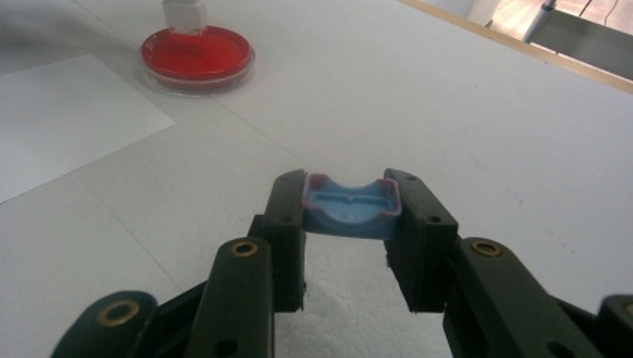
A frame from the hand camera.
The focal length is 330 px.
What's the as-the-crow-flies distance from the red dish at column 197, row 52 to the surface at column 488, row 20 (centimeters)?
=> About 220.9 cm apart.
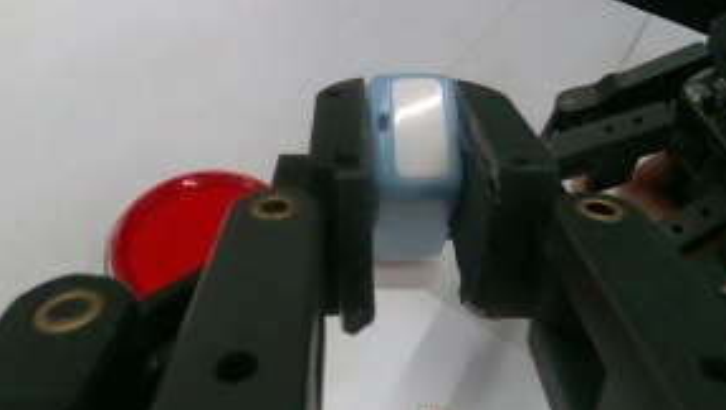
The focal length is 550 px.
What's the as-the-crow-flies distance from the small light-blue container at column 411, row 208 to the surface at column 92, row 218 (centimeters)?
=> About 18.6 cm apart.
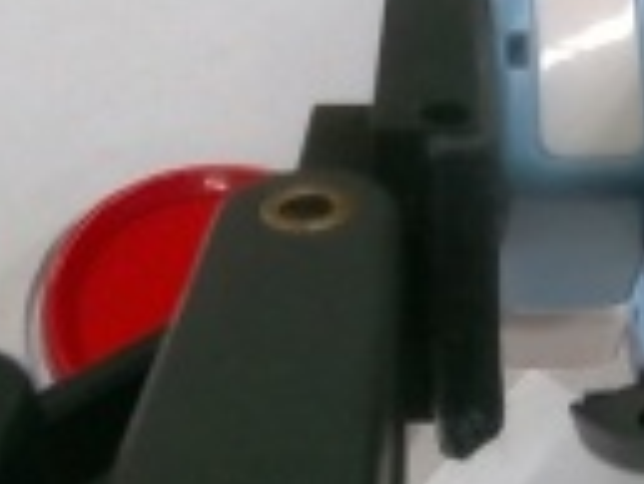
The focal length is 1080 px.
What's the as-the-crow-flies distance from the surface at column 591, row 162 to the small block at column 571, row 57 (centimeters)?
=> About 1.1 cm apart.
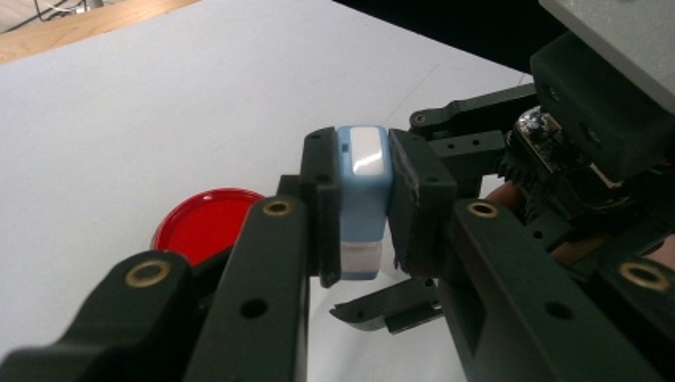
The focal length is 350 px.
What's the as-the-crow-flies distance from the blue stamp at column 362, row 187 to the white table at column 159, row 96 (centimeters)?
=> About 27.2 cm apart.
